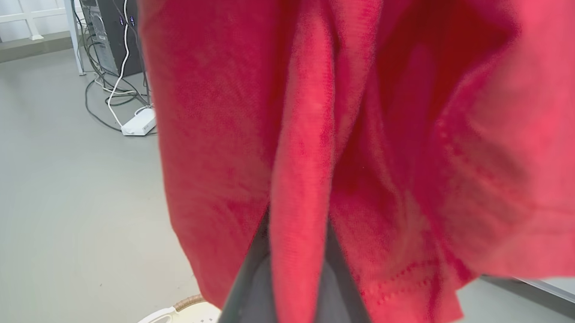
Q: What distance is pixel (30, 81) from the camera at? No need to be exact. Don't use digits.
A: One thousand six hundred fifty-two millimetres
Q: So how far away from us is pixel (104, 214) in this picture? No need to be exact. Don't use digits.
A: Seven hundred ninety millimetres
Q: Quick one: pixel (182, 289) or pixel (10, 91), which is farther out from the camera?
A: Pixel (10, 91)
